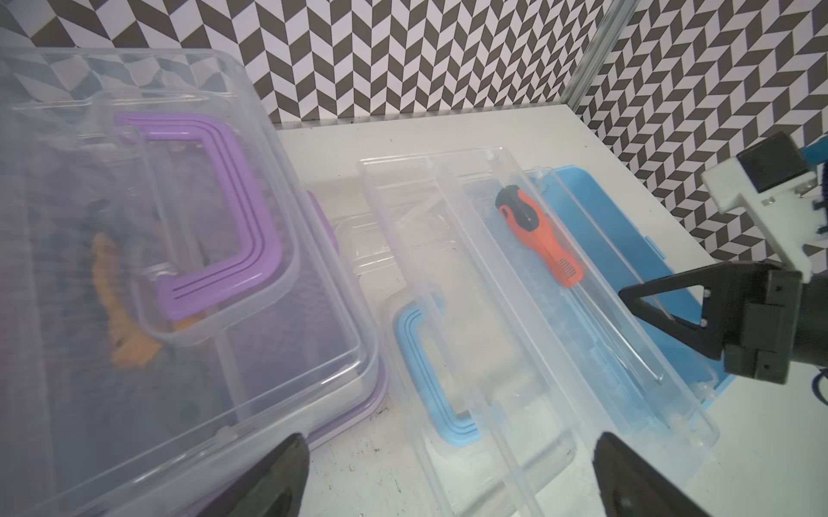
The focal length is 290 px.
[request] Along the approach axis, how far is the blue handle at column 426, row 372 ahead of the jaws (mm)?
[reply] 124 mm
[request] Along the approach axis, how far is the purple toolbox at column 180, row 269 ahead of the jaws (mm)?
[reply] 54 mm
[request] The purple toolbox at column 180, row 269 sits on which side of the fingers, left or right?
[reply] left
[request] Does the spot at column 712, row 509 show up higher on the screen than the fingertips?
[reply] no
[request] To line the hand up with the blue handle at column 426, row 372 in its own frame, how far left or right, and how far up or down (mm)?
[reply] 1 mm left; 102 mm down
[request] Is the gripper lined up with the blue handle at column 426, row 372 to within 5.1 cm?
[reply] no
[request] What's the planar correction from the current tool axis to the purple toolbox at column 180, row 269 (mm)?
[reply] 113 mm left; 28 mm up
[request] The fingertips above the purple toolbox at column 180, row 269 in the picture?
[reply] no
